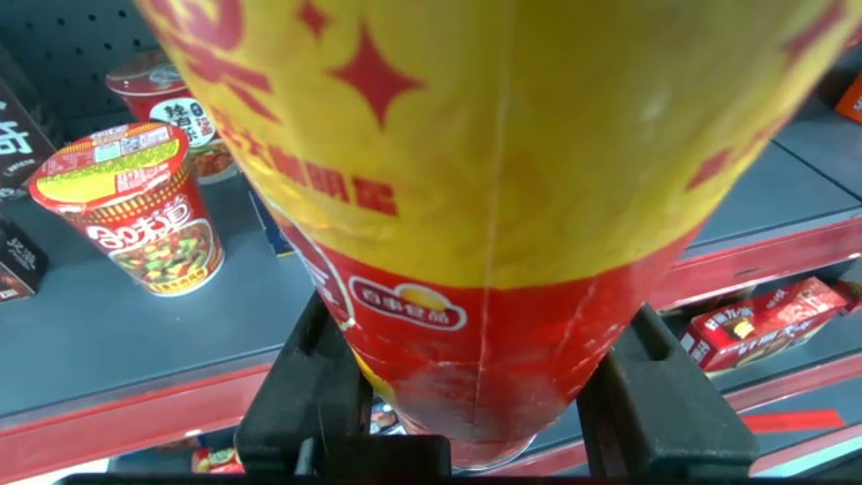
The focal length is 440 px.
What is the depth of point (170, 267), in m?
0.313
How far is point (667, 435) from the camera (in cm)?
6.7
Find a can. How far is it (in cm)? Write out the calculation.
Position in the image: (115, 182)
Edge pixels: (103, 251), (188, 144)
Size in pixels = √((188 - 103)² + (251 - 144)²) = 137 px
True size ≈ 8.9 cm
Distance = focal length · true size / size in pixels = 440 · 8.9 / 137 = 28.6 cm
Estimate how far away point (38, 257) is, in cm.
35.6
